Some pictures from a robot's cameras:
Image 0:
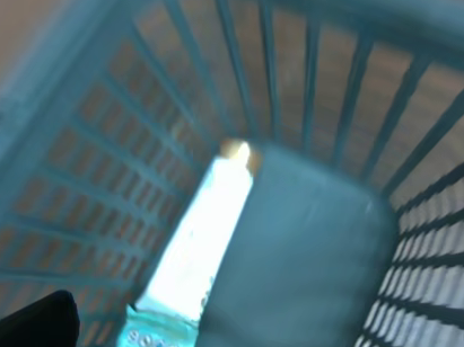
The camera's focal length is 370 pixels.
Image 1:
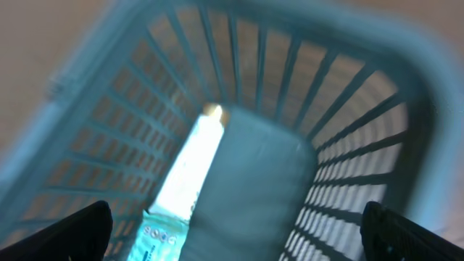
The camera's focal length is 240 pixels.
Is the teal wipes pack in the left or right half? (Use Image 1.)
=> left
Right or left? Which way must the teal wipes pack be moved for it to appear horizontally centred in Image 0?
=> right
